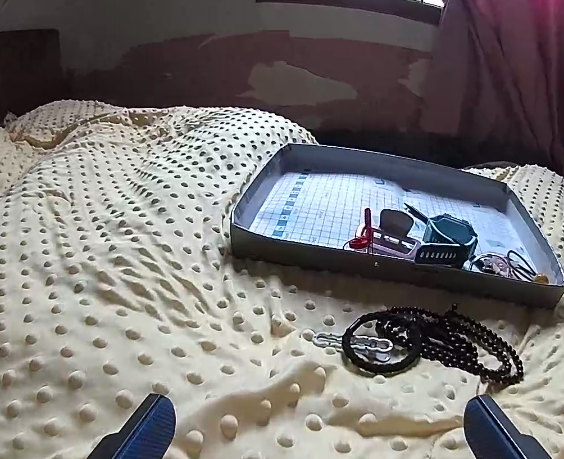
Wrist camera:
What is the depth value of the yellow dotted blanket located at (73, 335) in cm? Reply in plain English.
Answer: Measured from the camera, the yellow dotted blanket located at (73, 335) is 17.5 centimetres away.
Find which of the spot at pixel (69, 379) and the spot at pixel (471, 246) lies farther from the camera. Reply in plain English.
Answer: Checking the spot at pixel (69, 379) against the spot at pixel (471, 246), the farther from the camera turns out to be the spot at pixel (471, 246).
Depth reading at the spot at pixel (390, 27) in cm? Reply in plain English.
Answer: The spot at pixel (390, 27) lies at roughly 103.8 centimetres from the camera.
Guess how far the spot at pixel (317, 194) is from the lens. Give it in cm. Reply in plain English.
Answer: The distance between the lens and the spot at pixel (317, 194) is 43.2 centimetres.
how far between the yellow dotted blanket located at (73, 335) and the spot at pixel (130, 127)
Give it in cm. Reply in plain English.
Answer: The actual distance between the yellow dotted blanket located at (73, 335) and the spot at pixel (130, 127) is close to 57.3 centimetres.
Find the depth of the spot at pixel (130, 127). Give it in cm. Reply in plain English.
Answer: The spot at pixel (130, 127) appears at a camera distance of 64.4 centimetres.
